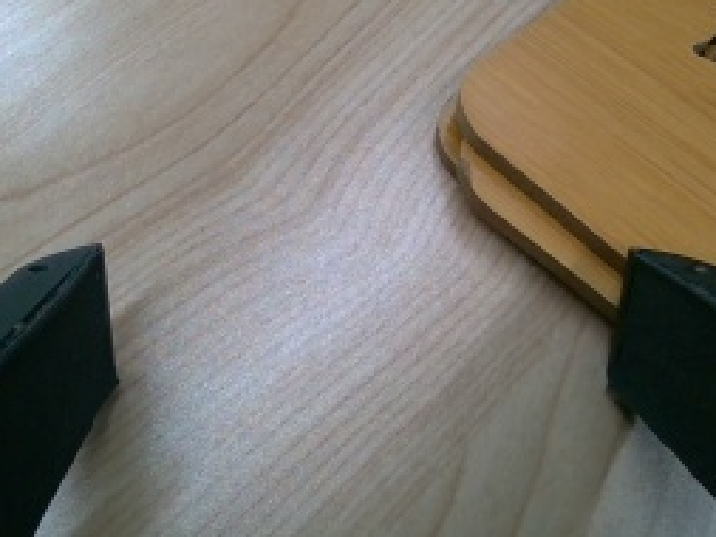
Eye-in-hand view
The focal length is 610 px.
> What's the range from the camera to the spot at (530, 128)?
Roughly 11.5 centimeters.
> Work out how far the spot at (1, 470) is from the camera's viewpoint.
Roughly 6.1 centimeters.
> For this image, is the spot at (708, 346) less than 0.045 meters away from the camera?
No.
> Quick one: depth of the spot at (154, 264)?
Roughly 10.8 centimeters.
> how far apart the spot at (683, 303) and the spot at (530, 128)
Roughly 4.7 centimeters.
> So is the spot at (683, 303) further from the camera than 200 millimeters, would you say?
No.
